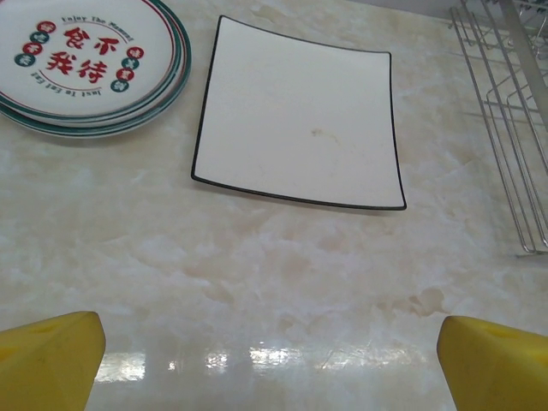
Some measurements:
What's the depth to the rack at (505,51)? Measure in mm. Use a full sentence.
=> The rack at (505,51) appears at a camera distance of 494 mm.
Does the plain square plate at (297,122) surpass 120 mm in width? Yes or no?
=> Yes.
